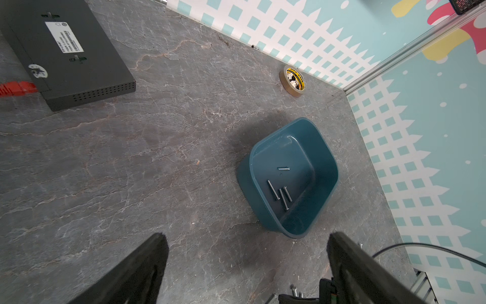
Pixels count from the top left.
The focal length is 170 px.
Estimate the left/right move needed to align the gripper with the black box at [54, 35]. Answer in a sentence. -> The lateral offset of the black box from the gripper fingertips is 9.5 inches to the left.
Give the along-axis distance from the fingertip plane to the black box. Answer in a sentence. -> In the pointing direction, the distance still to close between the jaws and the black box is 7.4 inches.
The black box relative to the end effector axis, up/down, as seen from the wrist camera? Answer in a sentence. -> To bring the jaws onto the black box vertically in the wrist view, the gripper should travel 4.3 inches up.
